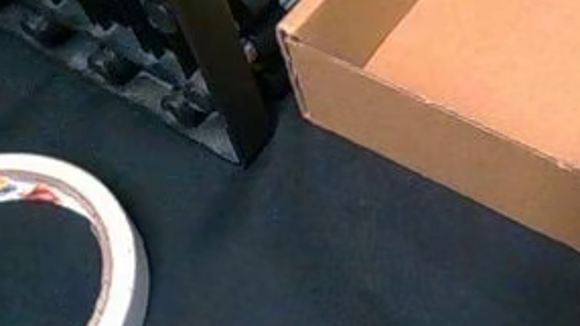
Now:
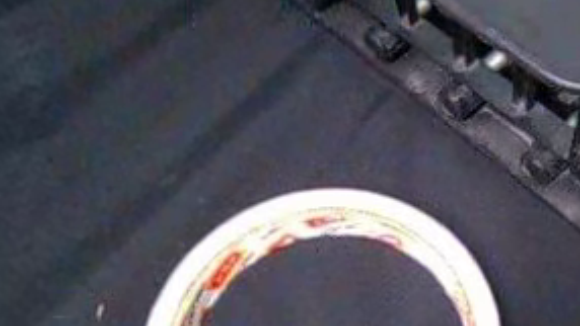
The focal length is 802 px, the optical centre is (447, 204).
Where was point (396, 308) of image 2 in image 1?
[52, 255]
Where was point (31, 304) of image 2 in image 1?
out of view
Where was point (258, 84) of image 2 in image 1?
out of view
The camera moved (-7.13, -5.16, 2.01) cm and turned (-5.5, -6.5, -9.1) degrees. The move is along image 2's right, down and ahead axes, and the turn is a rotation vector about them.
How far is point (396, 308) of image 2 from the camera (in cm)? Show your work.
Match in image 1: (52, 255)
Lens distortion: small
Corrected for the turn = (52, 255) rotated by (5.5, 6.5, 9.1) degrees = (162, 124)
Disparity in x = 162 - 396 = -234 px
Pixels from centre = 162 - 447 = -285 px
Depth = (focal length * move right - pixels from centre * move ahead) / disparity = (802 * (-7.13) - (-285) * 2.01) / (-234) = (-5718.26 - (-572.85)) / (-234) = -5145.41 / (-234) = 22.0 cm
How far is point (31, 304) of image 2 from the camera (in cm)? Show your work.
Match in image 1: out of view, so can't triangulate
Depth ≈ 22.4 cm
